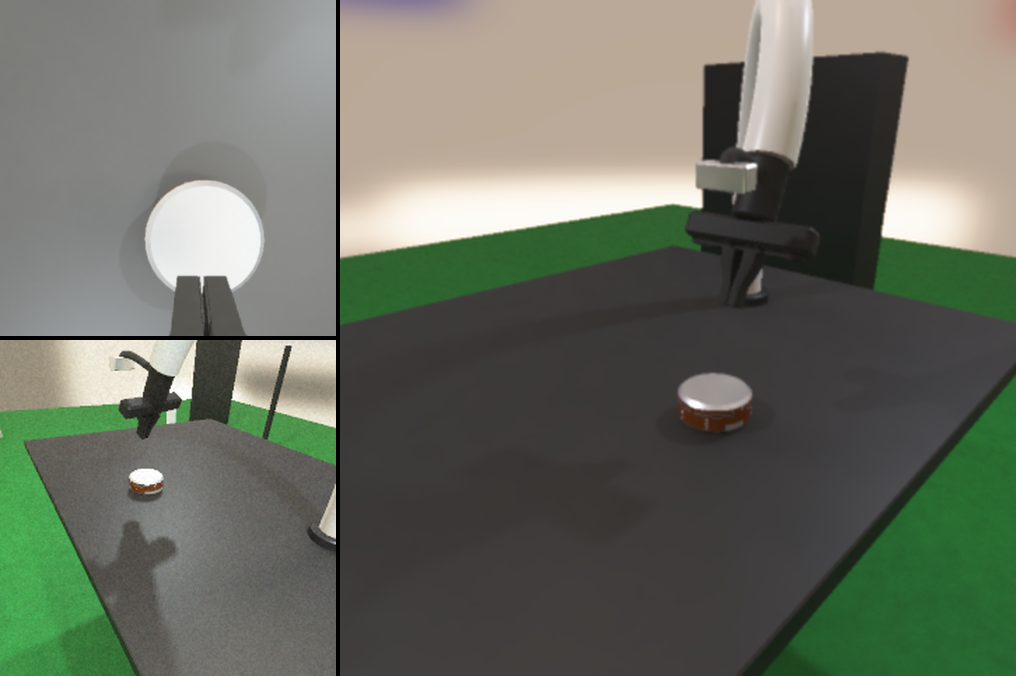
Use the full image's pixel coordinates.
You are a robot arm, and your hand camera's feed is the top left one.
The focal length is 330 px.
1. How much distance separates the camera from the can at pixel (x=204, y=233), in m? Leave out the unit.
0.226
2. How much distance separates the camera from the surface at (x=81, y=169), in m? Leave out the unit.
0.262
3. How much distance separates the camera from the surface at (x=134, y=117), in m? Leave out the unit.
0.263
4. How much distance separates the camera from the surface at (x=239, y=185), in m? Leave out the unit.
0.262
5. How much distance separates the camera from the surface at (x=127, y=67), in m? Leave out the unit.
0.264
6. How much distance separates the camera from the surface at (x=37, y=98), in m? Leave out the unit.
0.263
